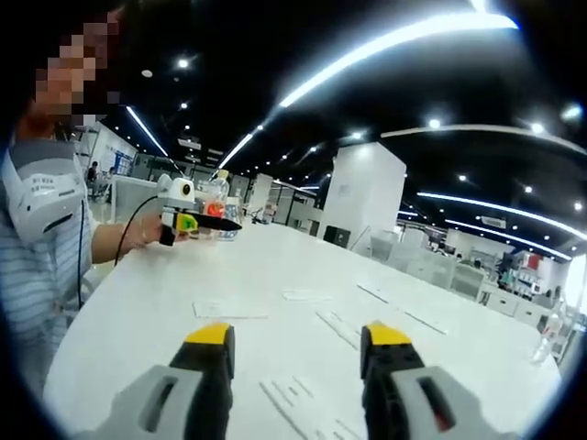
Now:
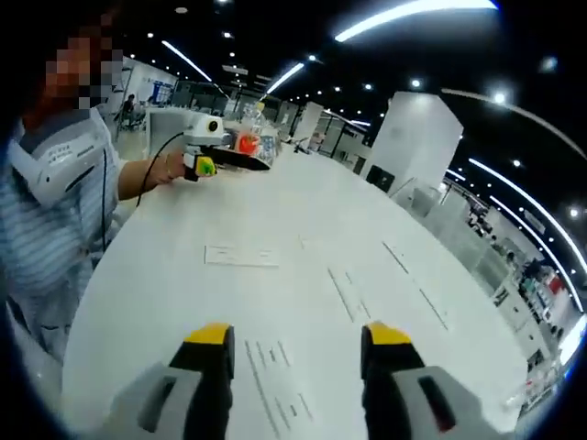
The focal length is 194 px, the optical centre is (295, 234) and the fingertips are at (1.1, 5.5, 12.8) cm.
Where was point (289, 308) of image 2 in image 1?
[291, 348]
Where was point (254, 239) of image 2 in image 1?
[239, 295]
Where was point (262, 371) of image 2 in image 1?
[288, 408]
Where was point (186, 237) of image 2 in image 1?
[170, 295]
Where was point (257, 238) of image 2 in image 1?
[241, 294]
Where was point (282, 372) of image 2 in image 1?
[309, 405]
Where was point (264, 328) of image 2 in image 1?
[272, 368]
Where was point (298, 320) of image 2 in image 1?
[304, 356]
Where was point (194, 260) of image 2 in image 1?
[183, 315]
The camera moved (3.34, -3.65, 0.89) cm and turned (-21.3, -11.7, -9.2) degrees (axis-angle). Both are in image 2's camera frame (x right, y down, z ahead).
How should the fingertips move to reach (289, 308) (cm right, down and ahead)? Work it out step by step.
In image 1: (291, 348)
Lens distortion: too large to triangulate
Estimated depth ~ 22.4 cm
Right of the camera ~ -0.7 cm
Down from the camera ~ 8.9 cm
From the fingertips = (right, down, depth) - fingertips = (-0.7, 8.9, 22.4) - (1.1, 5.5, 12.8) = (-1.8, 3.4, 9.6) cm
Would closing now pinch that exact spot? no
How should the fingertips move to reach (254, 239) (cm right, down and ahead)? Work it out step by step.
In image 1: (239, 295)
Lens distortion: too large to triangulate
Estimated depth ~ 31.3 cm
Right of the camera = (x - centre x) * depth / focal length = (254 - 295) * 31.3 / 194 = -6.6 cm
Down from the camera = (y - centre y) * depth / focal length = (239 - 234) * 31.3 / 194 = 0.8 cm
From the fingertips = (right, down, depth) - fingertips = (-6.6, 0.8, 31.3) - (1.1, 5.5, 12.8) = (-7.7, -4.7, 18.5) cm
Would closing now pinch that exact spot? no
